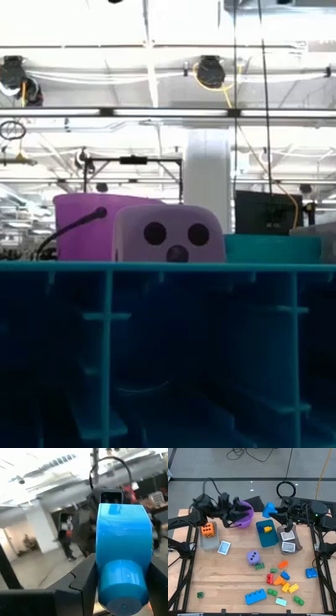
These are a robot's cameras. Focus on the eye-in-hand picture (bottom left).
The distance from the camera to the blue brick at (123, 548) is 8.2cm.
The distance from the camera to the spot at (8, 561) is 65.7cm.
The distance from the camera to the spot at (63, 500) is 496.9cm.
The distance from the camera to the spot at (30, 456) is 360.5cm.
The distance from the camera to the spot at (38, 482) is 450.5cm.
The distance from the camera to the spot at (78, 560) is 291.4cm.
